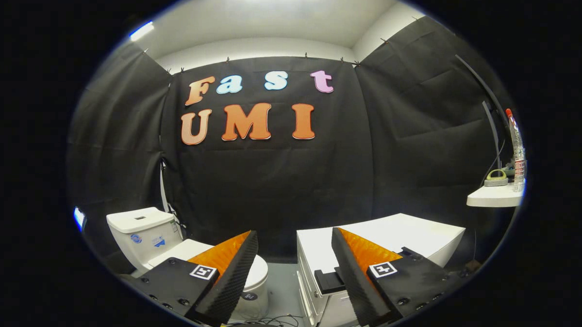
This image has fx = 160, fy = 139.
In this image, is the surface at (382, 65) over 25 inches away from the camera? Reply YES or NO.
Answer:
YES
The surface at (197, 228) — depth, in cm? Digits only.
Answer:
123.0
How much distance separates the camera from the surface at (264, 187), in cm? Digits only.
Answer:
120.6
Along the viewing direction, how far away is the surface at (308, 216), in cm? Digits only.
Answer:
122.0
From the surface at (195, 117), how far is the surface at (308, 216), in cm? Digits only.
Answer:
139.4
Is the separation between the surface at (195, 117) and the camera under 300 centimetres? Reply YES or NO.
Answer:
YES
